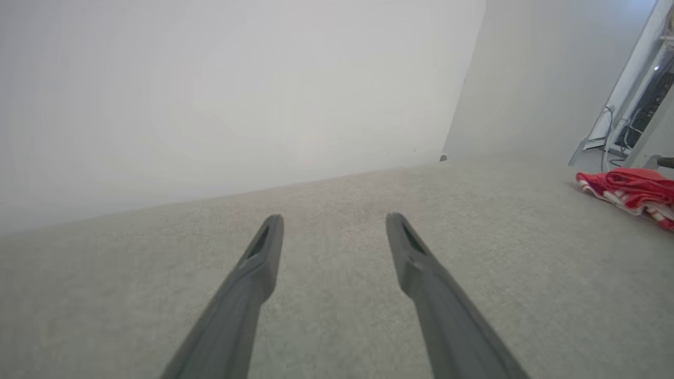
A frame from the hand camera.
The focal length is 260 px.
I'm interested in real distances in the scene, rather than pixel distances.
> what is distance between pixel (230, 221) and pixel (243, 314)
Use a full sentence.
Taking depth into account, pixel (230, 221) and pixel (243, 314) are 22.3 cm apart.
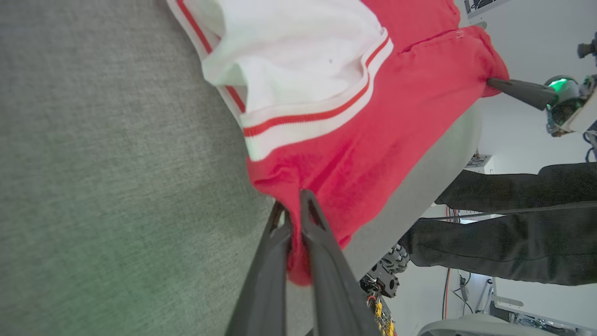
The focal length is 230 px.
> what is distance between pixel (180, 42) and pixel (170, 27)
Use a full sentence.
Taking depth into account, pixel (180, 42) and pixel (170, 27) are 0.8 cm apart.
